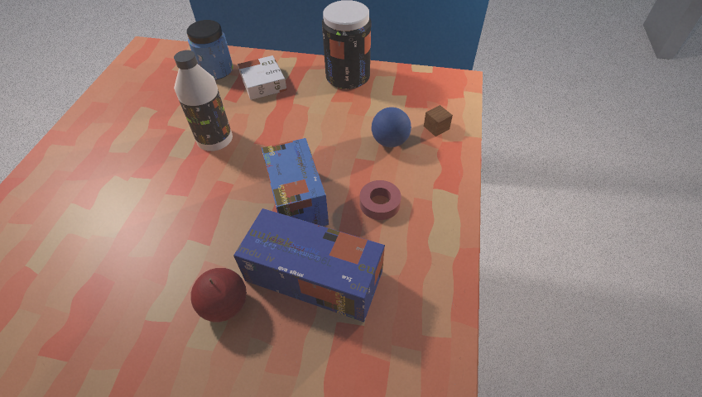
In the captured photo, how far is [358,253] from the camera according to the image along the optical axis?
0.525 m

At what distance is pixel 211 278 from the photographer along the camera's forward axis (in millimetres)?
516

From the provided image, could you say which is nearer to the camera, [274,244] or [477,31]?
[274,244]

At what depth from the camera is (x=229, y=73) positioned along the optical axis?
0.865m

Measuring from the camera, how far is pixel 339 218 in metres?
0.643

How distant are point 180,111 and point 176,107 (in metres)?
0.013

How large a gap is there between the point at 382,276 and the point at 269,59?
512 millimetres

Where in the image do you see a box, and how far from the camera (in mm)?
(311, 263), 517 mm

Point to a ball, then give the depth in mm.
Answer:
(391, 126), 683 mm

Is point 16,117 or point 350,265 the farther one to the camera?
point 16,117

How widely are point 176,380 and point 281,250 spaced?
19.3 cm

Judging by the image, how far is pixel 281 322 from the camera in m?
0.544

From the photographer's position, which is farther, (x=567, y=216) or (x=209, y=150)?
(x=567, y=216)

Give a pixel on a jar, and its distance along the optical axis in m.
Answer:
(347, 44), 0.750 m

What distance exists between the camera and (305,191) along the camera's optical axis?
1.917ft

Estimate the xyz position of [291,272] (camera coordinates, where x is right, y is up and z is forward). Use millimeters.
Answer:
(-71, -89, 510)

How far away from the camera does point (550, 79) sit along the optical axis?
6.198 ft

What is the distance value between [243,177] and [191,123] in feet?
0.396

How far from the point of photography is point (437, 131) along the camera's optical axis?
741 millimetres

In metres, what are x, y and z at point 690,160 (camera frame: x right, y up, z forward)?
(1.257, 0.139, 1.578)
